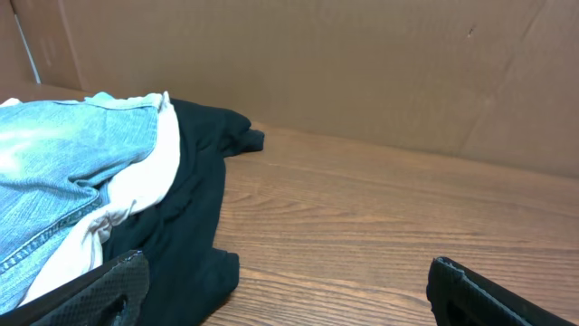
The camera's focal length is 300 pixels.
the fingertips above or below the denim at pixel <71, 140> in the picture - below
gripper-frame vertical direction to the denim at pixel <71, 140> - down
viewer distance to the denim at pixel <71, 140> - 0.343 m
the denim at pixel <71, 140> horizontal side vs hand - left
